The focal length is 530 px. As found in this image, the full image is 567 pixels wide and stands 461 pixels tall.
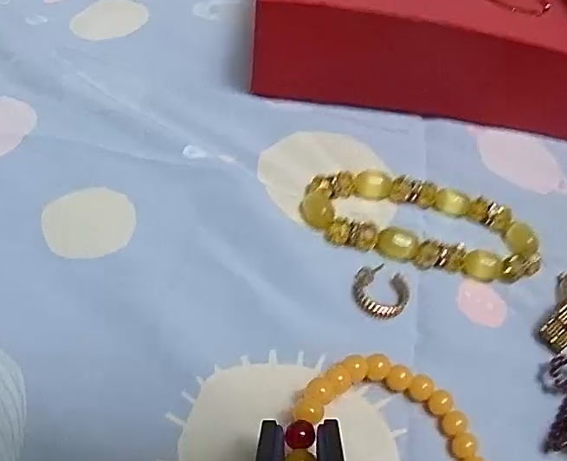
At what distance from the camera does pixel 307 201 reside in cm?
18.6

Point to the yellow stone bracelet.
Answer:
[420,237]

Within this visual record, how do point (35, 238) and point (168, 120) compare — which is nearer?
point (35, 238)

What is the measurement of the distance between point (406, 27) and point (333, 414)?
147 mm

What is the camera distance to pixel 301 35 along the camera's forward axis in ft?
0.663

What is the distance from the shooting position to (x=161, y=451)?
129mm

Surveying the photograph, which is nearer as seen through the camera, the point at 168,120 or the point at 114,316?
the point at 114,316

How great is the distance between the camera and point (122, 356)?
0.146 metres

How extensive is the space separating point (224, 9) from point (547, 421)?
25.8cm

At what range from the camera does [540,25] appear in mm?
326

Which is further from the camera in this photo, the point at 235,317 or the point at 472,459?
the point at 235,317

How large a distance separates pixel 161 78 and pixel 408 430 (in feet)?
0.595

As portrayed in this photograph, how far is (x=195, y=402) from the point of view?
0.139m

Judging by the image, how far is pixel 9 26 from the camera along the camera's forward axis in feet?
0.870

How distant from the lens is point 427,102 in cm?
22.5

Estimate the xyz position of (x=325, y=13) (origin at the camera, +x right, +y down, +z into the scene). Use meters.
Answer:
(0.015, -0.084, 0.194)

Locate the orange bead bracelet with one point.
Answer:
[450, 428]

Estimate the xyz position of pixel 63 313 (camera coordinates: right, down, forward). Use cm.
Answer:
(-6.8, 2.4, 15.3)

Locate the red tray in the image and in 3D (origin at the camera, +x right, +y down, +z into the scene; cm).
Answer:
(454, 77), at (7.2, -6.6, 21.3)

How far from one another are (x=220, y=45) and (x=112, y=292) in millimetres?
149
